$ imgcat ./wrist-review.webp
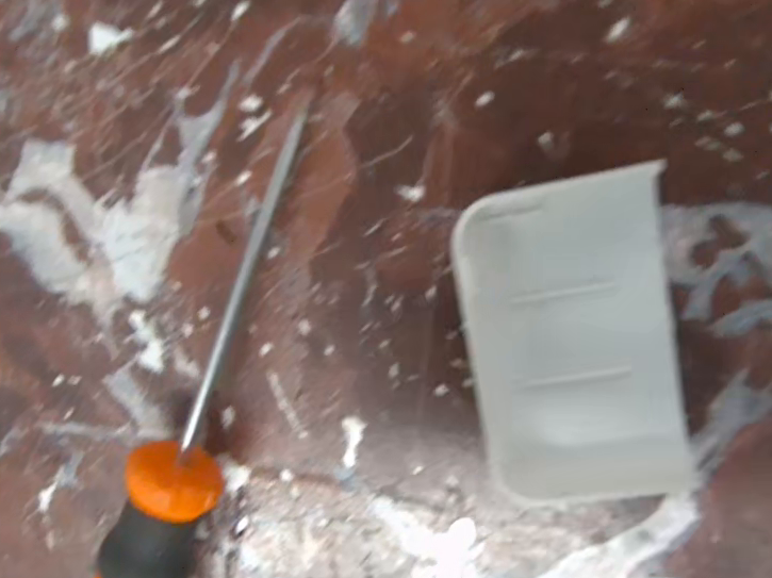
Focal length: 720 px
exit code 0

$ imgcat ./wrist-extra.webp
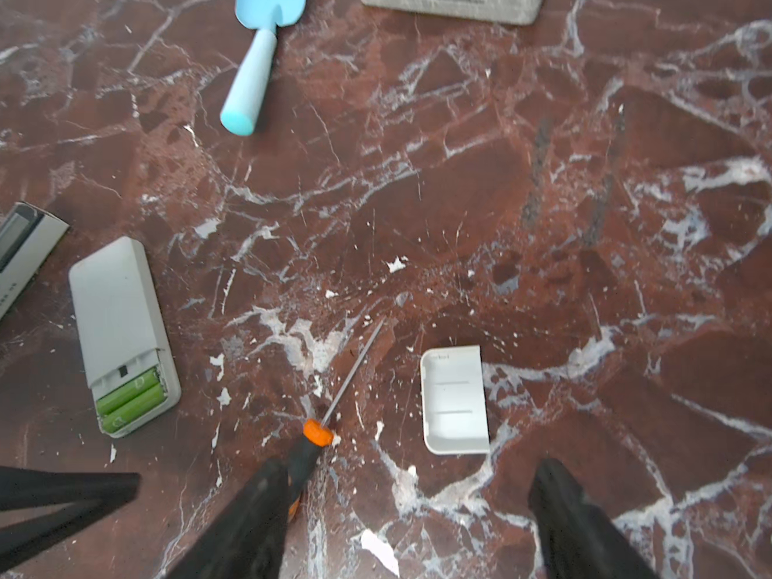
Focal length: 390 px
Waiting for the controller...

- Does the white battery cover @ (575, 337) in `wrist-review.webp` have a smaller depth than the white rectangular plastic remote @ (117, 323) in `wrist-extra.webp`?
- Yes
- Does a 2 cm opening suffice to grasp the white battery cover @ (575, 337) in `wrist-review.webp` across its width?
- No
